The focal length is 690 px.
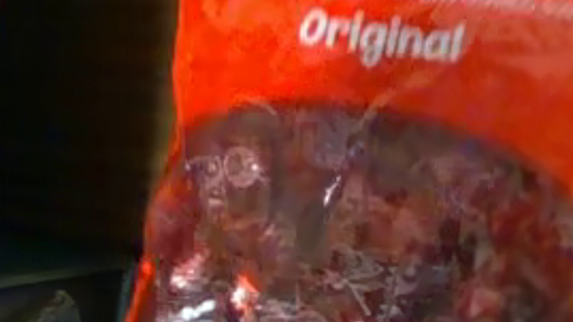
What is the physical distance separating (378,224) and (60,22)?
0.101m

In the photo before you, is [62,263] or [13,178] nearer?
[62,263]

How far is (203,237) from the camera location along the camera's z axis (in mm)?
131

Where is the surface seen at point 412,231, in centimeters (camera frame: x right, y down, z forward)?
(2.1, 1.2, 11.7)

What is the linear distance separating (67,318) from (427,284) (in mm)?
56

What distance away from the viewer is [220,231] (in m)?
0.129

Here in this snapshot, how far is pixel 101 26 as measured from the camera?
0.170 m

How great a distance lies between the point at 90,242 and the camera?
6.59 inches

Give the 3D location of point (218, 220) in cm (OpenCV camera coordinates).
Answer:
(-1.2, 1.1, 12.9)

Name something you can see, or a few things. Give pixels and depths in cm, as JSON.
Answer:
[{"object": "red packet", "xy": [416, 118], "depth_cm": 11.8}]

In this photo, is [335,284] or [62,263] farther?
[62,263]

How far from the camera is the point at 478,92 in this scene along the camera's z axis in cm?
11.6

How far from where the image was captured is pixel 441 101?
0.117m

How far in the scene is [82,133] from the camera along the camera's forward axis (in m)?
0.171

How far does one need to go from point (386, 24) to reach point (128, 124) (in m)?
0.072

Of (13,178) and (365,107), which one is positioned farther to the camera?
(13,178)

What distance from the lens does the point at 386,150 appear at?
11.9cm

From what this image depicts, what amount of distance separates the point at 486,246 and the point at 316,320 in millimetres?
32
